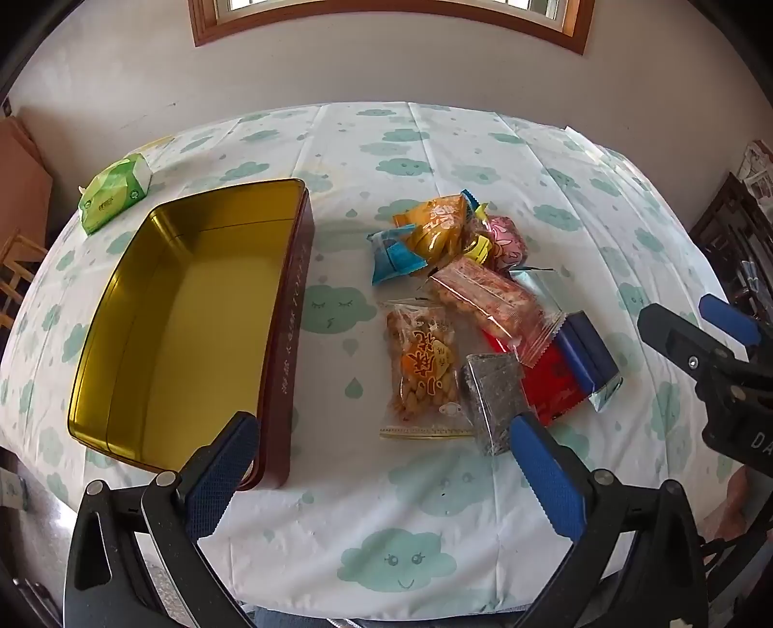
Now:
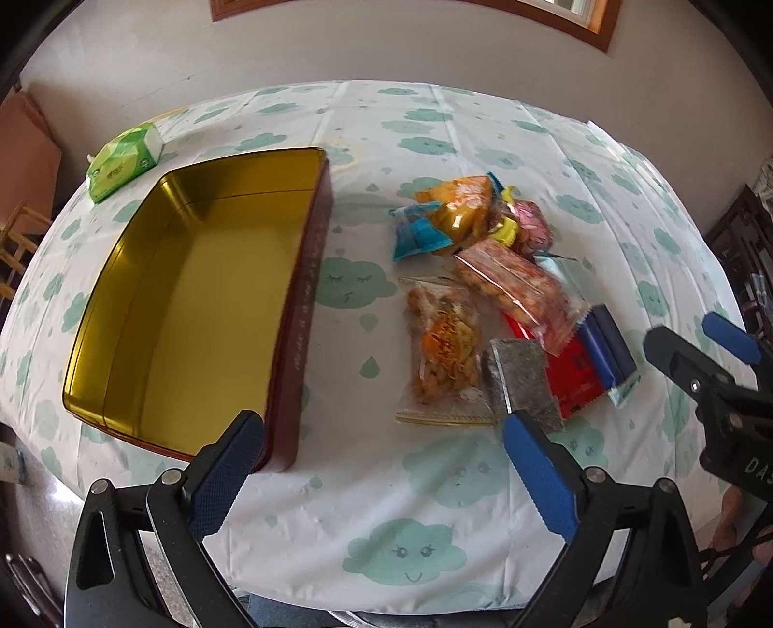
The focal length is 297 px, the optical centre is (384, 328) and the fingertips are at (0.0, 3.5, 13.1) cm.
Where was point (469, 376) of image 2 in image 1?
[447, 392]
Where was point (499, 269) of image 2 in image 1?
[473, 287]
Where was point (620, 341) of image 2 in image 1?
[600, 346]
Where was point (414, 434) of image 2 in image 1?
[398, 449]
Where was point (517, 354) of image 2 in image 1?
[493, 368]
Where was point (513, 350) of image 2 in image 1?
[489, 364]
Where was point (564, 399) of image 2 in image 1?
[543, 408]
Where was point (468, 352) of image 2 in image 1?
[445, 369]
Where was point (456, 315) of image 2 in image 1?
[433, 335]
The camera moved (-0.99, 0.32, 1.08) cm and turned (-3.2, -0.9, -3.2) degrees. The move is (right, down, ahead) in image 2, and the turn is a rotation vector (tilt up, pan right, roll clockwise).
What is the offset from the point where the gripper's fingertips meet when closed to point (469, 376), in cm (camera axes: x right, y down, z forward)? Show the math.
Same point in image 1: (447, 392)
Lens distortion: small
Corrected for the turn = (447, 392) rotated by (3.2, 0.9, 3.2) degrees = (448, 379)
Parallax in x = 448 - 469 = -21 px
Pixels from centre = 448 - 384 = 64 px
Depth = (focal length · move right - pixels from centre · move ahead) / parallax = (297 · (-0.99) - 64 · 1.08) / (-21) = (-294.03 - 69.12) / (-21) = -363.15 / (-21) = 17.3 cm
Right of the camera ≈ 5.1 cm
Down from the camera ≈ 2.9 cm
From the fingertips = (right, down, depth) - fingertips = (5.1, 2.9, 17.3) - (0.0, 3.5, 13.1) = (5.1, -0.6, 4.2) cm
Between the fingers? no
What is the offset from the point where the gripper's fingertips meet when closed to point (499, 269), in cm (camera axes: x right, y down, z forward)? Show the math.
Same point in image 1: (473, 287)
Lens distortion: too large to triangulate
Estimated depth ≈ 18.2 cm
Right of the camera ≈ 7.6 cm
Down from the camera ≈ -3.8 cm
From the fingertips = (right, down, depth) - fingertips = (7.6, -3.8, 18.2) - (0.0, 3.5, 13.1) = (7.6, -7.3, 5.1) cm
Between the fingers? no
